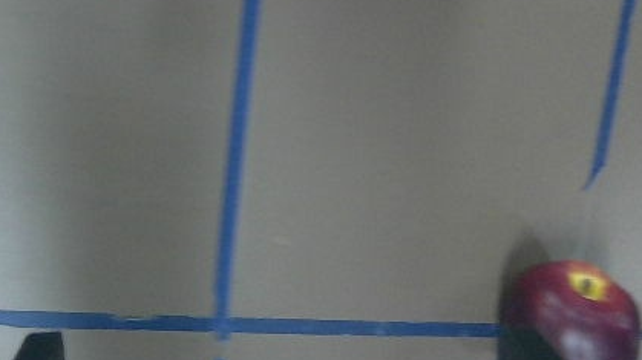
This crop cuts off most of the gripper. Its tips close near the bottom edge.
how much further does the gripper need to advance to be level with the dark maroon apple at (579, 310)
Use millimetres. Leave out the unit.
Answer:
258
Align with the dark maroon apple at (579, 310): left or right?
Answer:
right
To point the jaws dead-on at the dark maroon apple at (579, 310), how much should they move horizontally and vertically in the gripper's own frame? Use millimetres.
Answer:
201 right, 105 down
